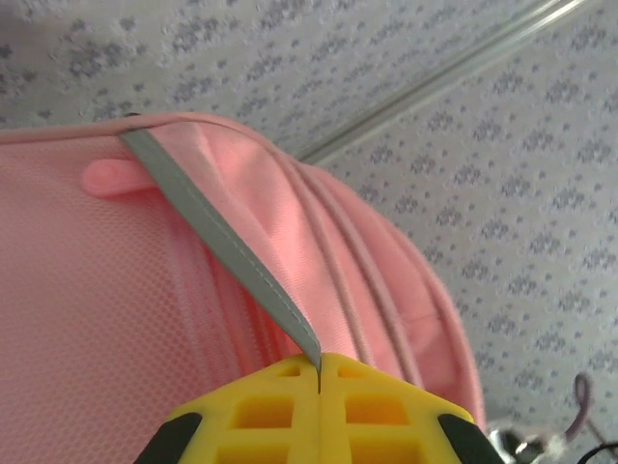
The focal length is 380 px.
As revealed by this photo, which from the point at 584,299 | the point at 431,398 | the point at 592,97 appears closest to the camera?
the point at 431,398

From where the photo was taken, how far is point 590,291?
666 mm

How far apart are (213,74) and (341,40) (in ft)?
0.54

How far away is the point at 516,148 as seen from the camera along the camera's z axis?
0.69 metres

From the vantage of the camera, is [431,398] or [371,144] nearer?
[431,398]

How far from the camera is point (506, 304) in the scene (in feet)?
2.38

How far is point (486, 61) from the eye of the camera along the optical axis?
680 mm

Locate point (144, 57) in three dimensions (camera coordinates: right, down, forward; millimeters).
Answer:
(-153, -158, 339)

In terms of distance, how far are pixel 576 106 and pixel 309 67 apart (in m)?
0.48

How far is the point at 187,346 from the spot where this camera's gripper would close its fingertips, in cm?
4.5

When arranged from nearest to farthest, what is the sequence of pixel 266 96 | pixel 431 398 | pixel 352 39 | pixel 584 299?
pixel 431 398 < pixel 352 39 < pixel 266 96 < pixel 584 299

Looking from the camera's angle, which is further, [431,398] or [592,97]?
[592,97]

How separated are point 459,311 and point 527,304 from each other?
0.12m

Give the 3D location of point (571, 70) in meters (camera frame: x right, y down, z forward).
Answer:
(0.436, -0.275, 0.634)

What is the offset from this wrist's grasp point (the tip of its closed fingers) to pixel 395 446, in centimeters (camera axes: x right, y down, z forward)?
(1.1, -0.2, -3.5)

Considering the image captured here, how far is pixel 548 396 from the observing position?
715 millimetres

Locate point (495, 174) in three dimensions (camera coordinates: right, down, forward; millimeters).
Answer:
(341, -109, 705)

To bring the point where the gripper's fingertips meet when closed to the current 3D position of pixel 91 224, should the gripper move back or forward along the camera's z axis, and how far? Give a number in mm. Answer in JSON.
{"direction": "forward", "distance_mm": 26}

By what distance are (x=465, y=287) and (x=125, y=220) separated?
73.8cm

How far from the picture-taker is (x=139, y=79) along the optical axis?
0.36 m

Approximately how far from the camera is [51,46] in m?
0.28

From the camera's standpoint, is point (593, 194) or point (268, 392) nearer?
point (268, 392)

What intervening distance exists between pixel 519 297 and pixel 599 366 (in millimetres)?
176

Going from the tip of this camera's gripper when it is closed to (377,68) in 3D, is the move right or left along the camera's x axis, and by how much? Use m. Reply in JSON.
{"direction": "right", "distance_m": 0.097}

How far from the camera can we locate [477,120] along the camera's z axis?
2.311ft

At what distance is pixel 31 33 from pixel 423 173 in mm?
648

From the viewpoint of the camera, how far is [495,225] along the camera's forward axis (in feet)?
2.35
